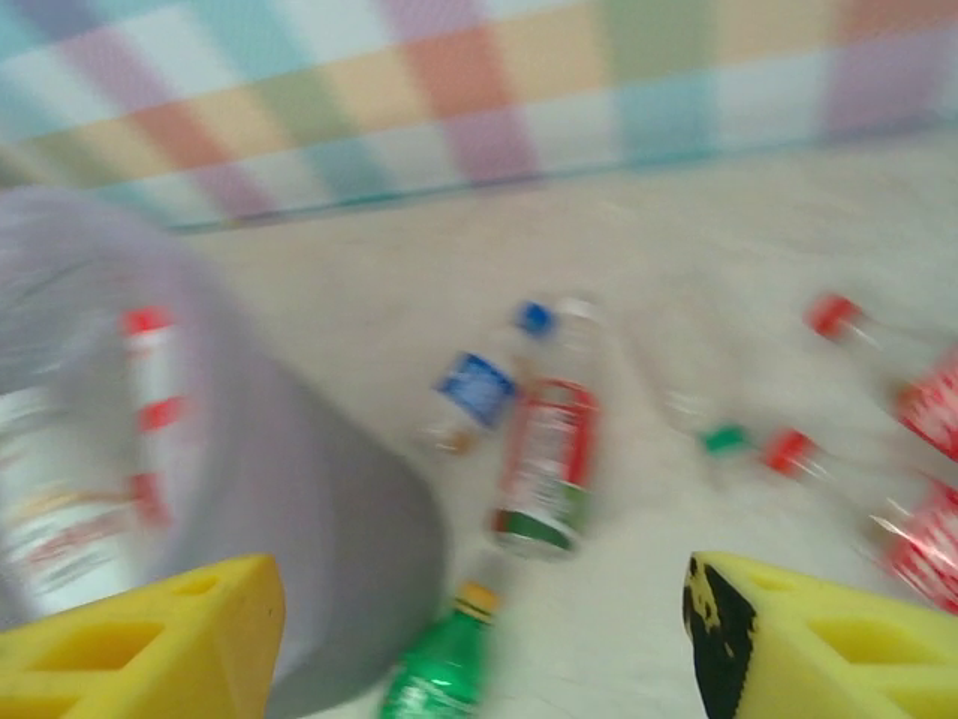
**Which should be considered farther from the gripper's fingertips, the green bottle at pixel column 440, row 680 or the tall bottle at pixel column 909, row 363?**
The tall bottle

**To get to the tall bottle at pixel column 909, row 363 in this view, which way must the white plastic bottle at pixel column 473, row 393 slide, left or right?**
Right

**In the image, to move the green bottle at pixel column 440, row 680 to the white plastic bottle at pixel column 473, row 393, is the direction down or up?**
Up

